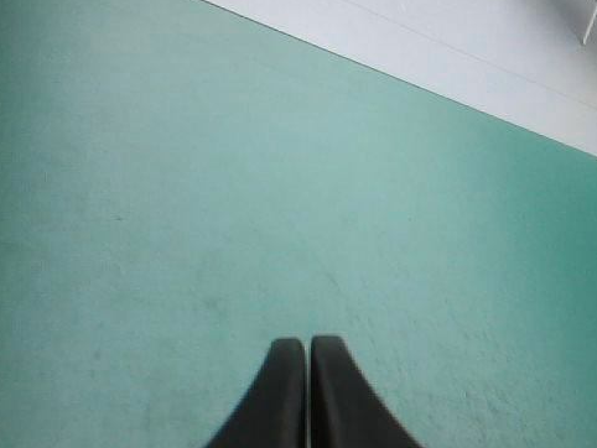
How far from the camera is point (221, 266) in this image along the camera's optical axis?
0.363 m

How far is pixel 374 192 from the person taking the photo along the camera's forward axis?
0.471m

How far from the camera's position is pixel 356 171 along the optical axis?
47.4 centimetres

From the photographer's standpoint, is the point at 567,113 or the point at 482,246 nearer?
the point at 482,246

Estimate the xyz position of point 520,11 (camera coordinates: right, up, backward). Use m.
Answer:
(1.053, 1.008, -2.909)

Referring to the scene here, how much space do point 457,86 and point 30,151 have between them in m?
2.042

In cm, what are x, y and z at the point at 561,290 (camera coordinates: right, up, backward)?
(22.4, -5.6, -52.2)

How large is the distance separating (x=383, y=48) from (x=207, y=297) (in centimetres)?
189.0

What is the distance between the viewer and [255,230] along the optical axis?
391 millimetres

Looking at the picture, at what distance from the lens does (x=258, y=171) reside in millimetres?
422

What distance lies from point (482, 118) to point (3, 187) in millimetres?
459

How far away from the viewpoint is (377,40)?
2105 millimetres

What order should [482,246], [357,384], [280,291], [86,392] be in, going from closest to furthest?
[357,384], [86,392], [280,291], [482,246]

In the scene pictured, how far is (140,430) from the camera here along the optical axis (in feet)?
0.953

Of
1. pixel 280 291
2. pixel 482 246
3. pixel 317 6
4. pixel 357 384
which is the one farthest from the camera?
pixel 317 6

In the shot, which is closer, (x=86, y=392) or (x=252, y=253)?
(x=86, y=392)

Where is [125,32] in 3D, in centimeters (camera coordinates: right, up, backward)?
(-12.1, 13.5, -43.4)

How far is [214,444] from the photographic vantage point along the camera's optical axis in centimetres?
8.0

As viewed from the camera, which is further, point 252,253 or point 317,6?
point 317,6

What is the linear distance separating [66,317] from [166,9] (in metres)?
0.268

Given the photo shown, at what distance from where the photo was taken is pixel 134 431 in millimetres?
289

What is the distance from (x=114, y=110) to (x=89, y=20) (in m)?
0.080

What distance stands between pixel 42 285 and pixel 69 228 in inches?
1.46
